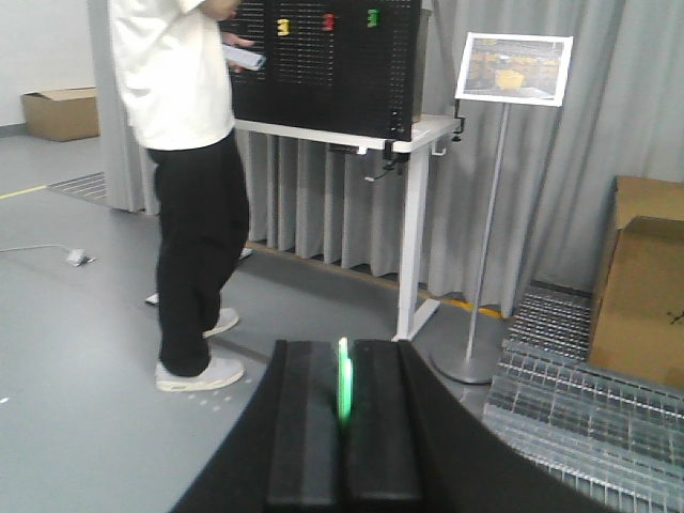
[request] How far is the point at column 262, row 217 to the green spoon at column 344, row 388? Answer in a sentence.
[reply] My estimate is 2.7 meters.
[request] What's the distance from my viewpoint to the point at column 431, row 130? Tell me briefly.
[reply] Depth: 1.6 meters.
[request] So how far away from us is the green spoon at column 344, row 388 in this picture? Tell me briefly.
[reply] Roughly 0.1 meters.
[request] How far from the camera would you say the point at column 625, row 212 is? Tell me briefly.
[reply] Close to 1.5 meters.
